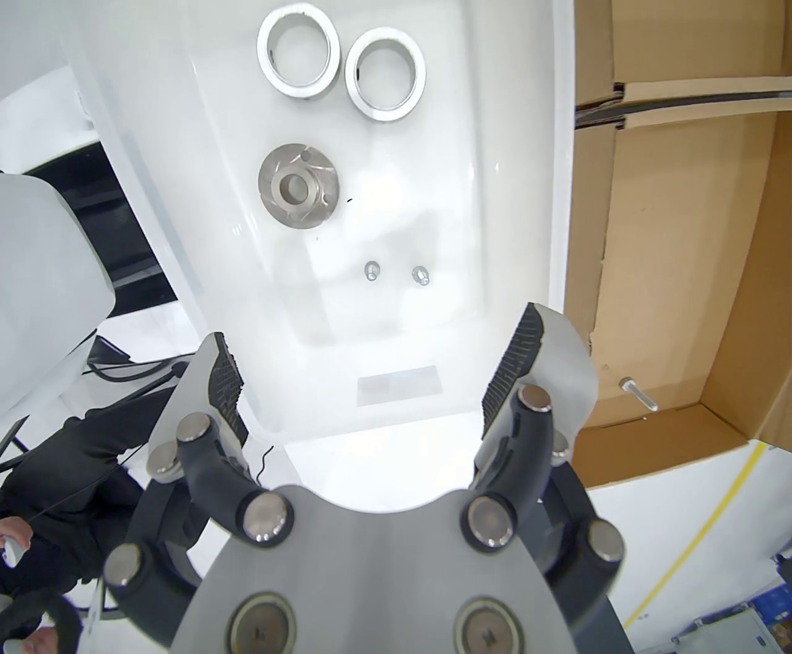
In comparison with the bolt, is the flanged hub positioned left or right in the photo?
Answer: Left
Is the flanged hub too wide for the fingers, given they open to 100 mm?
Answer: No
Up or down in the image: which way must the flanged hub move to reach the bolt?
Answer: Down
